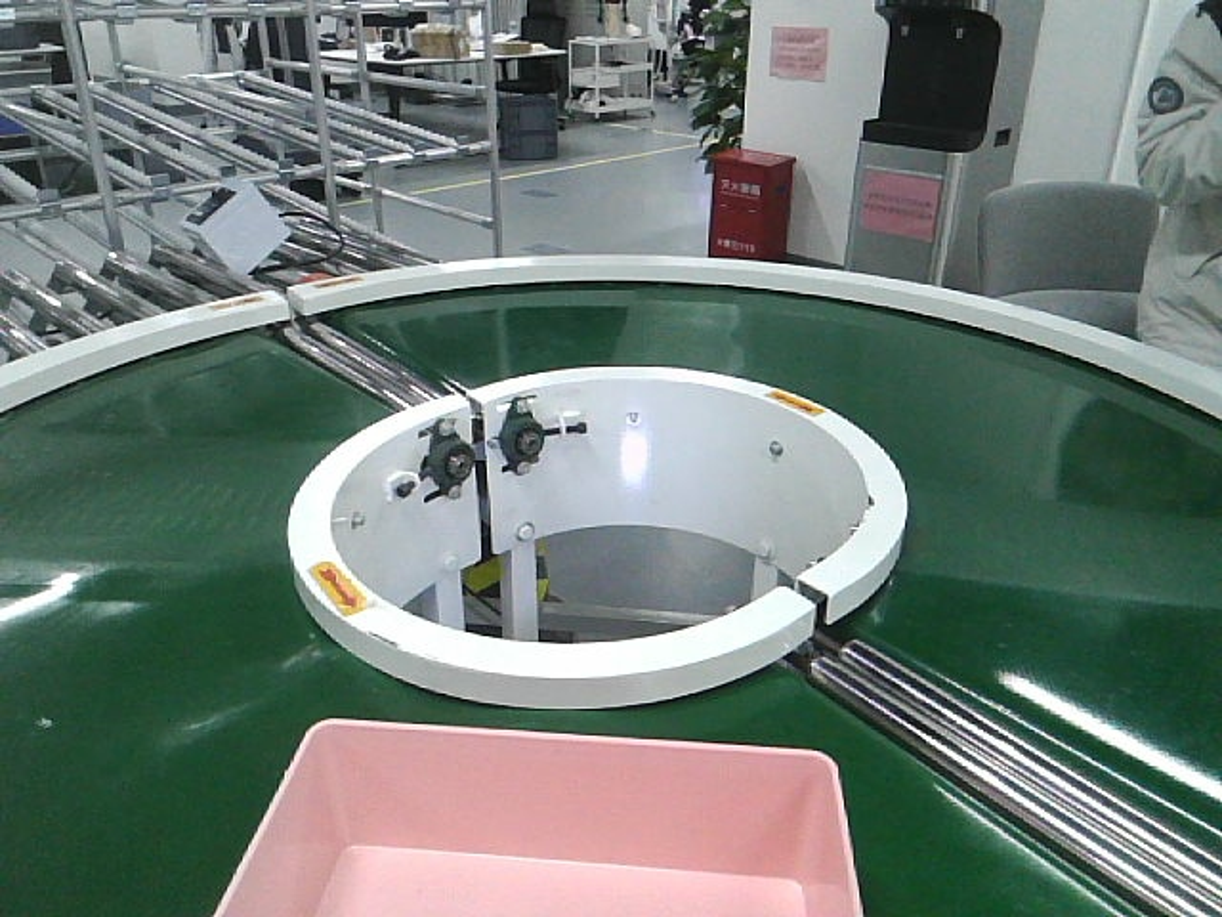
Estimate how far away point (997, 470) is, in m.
1.114
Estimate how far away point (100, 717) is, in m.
0.741
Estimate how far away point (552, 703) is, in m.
0.728
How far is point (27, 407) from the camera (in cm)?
122.9
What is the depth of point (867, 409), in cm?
124.4
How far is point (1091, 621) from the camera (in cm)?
84.1
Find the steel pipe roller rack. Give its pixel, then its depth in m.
(327, 115), 2.340 m
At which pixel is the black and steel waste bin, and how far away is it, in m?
(921, 174), 3.256 m
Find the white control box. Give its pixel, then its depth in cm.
(237, 222), 190.2 cm
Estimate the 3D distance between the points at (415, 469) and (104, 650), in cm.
39.7
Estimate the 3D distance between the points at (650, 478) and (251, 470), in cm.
51.6
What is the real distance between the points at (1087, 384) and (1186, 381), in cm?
14.6
